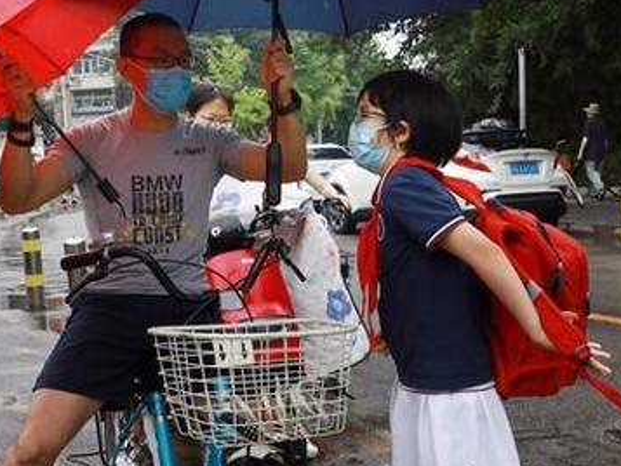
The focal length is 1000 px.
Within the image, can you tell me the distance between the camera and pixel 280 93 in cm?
306

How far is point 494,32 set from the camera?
19.4 m

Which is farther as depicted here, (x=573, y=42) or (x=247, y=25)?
(x=573, y=42)

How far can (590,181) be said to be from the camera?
63.2ft

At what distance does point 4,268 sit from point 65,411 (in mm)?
12392

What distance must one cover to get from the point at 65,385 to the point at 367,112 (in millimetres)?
1175

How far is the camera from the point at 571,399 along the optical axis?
5872 millimetres

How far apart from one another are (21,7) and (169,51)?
2.21 ft

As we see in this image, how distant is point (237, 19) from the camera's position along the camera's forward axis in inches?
149

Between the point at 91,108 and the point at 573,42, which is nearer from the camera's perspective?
the point at 573,42

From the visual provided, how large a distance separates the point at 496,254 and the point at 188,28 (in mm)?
1832

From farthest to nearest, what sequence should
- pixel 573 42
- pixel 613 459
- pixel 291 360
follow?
pixel 573 42, pixel 613 459, pixel 291 360

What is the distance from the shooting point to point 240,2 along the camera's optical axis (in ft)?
12.3

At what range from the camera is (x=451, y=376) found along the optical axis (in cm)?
260

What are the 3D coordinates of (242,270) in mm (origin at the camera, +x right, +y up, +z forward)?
(-322, -179, 4779)

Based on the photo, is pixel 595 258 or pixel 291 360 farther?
pixel 595 258

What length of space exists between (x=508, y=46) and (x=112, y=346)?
54.9 feet

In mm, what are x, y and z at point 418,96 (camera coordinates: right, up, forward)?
(289, 365, 2700)

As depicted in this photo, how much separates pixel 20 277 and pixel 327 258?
31.1 feet

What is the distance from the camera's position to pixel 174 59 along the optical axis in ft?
10.1

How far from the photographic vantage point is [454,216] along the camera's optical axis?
2.48 metres

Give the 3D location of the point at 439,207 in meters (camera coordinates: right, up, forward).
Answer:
(0.32, 0.06, 2.50)

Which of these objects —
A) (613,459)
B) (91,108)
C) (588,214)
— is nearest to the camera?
(613,459)
